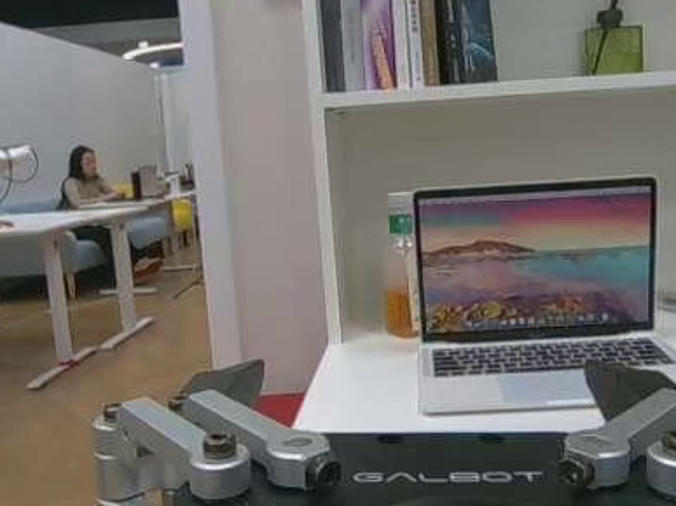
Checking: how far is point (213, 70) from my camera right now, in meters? 1.162 meters
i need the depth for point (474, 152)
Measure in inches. 44.5 inches
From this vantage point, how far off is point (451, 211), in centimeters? 83.5 centimeters
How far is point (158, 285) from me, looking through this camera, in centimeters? 562.0 centimeters
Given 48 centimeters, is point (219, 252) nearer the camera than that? nope
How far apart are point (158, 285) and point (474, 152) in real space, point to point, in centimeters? 480.3 centimeters
